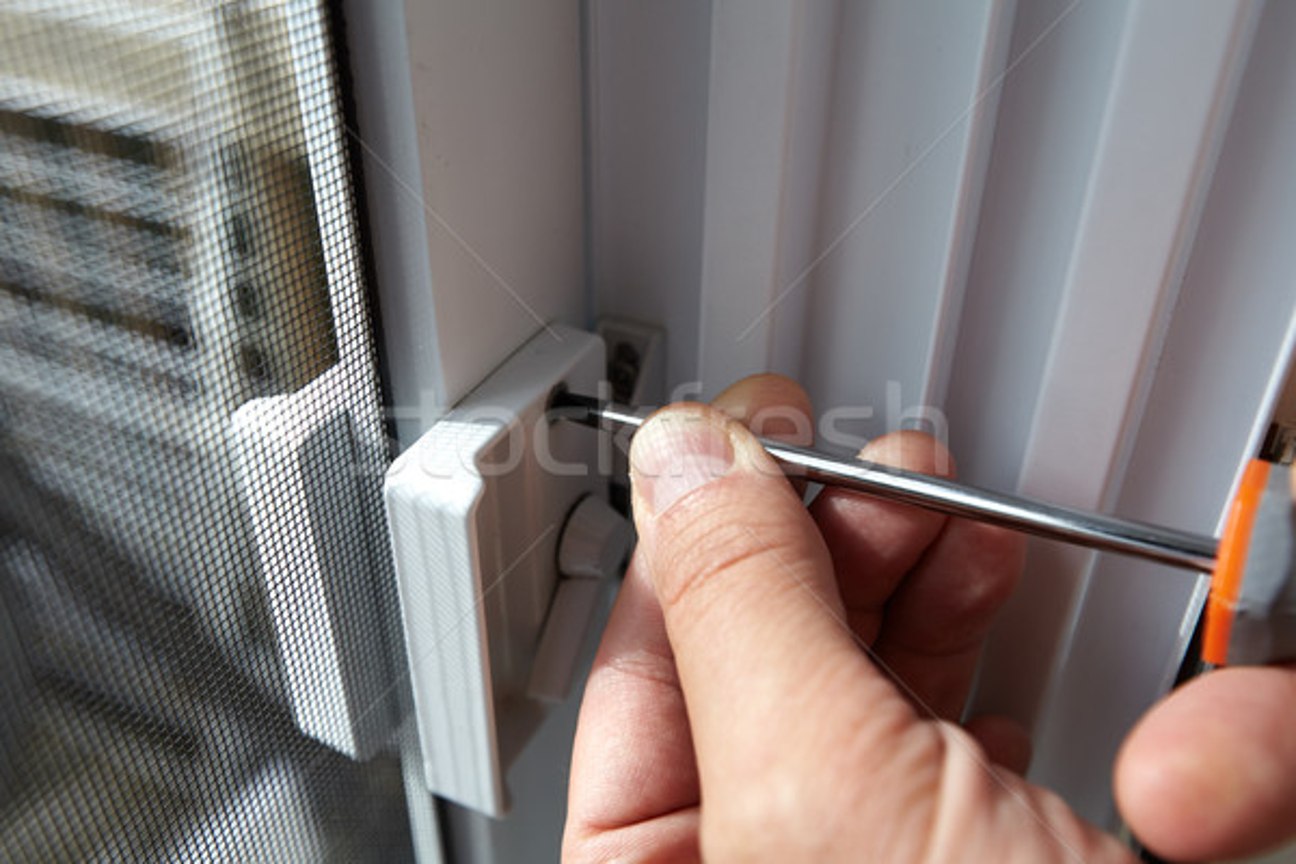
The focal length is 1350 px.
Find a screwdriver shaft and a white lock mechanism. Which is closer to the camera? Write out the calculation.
Screwdriver shaft: at (947, 497), depth ~ 18.1 cm
White lock mechanism: at (502, 560), depth ~ 20.3 cm
Compare the depths: 18.1 < 20.3
Answer: screwdriver shaft
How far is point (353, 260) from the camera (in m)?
0.18
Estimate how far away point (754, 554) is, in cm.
17.1
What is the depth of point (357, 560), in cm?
20.0
